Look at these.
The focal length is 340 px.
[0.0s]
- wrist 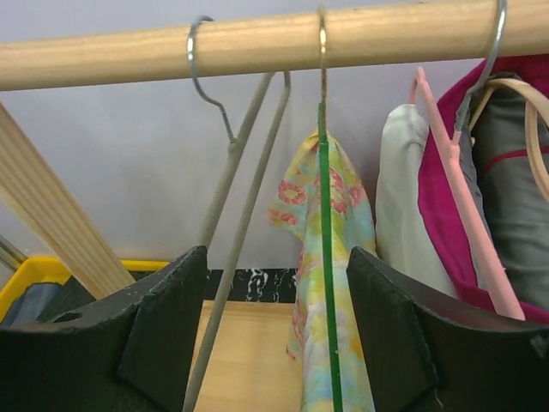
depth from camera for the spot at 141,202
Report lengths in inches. About 24.4 inches.
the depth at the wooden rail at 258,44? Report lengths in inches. About 6.8 inches.
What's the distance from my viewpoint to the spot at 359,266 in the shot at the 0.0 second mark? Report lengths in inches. About 4.9 inches.
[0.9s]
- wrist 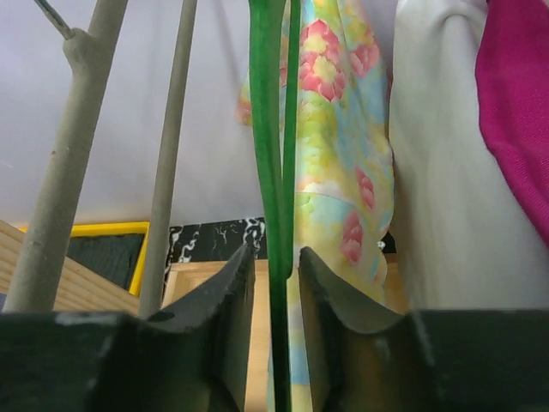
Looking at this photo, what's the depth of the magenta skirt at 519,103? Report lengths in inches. About 4.7 inches.
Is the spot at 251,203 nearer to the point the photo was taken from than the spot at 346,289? No.
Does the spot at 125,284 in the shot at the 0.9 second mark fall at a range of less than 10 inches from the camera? No.
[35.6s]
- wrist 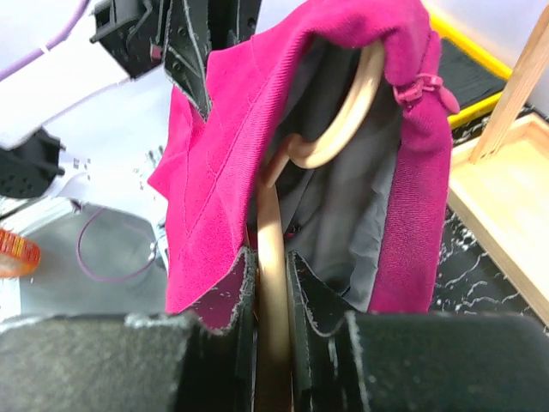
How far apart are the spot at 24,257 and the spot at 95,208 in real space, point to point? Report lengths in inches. About 7.2 inches.
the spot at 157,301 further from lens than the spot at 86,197 Yes.
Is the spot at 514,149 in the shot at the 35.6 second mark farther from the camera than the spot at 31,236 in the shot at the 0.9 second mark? Yes.
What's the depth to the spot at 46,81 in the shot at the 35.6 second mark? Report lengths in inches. About 13.9 inches.
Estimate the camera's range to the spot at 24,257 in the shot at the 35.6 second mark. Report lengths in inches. About 29.6 inches.
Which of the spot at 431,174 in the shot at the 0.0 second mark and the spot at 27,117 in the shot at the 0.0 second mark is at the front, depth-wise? The spot at 431,174 in the shot at the 0.0 second mark.
